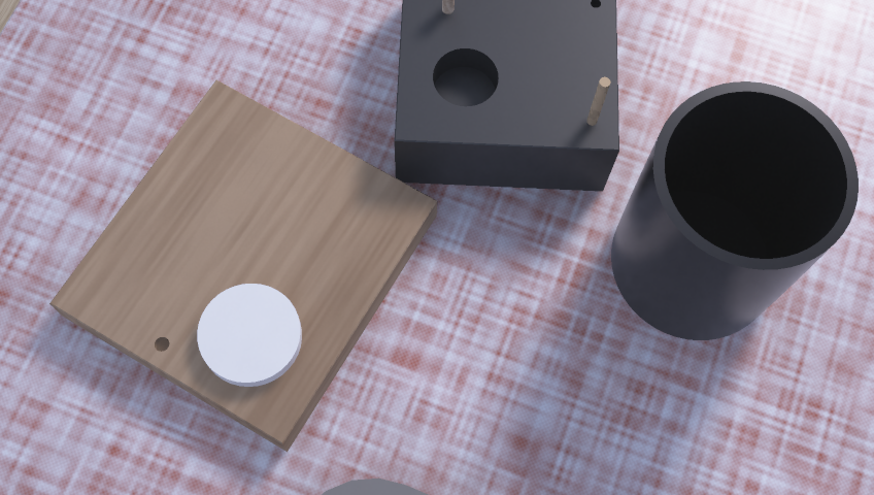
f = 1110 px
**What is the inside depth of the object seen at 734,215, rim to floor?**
Approx. 0.094m

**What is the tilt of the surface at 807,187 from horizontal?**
Approx. 90 deg

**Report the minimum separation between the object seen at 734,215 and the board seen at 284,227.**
Approx. 0.079m

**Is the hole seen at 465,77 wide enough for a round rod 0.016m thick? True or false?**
True

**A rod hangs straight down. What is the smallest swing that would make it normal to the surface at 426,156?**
Approx. 90 deg

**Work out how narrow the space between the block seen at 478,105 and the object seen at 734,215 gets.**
Approx. 0.014m

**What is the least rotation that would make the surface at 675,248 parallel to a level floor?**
Approx. 90 deg

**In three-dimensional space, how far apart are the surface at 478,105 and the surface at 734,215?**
Approx. 0.129m

